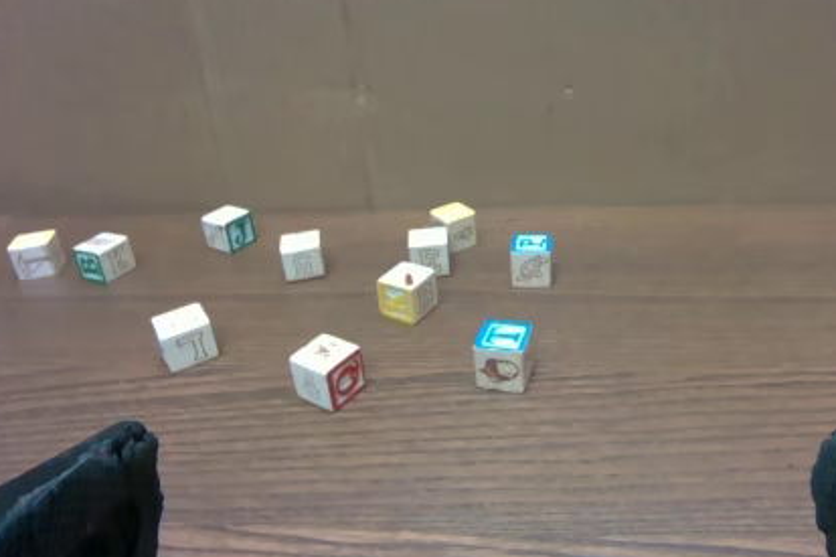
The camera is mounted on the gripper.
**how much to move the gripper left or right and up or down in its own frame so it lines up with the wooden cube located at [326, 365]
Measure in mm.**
102 mm to the left, 161 mm down

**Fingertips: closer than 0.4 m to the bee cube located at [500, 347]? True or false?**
True

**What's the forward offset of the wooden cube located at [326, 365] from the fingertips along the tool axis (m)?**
0.24 m

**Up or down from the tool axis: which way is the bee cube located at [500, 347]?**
Down

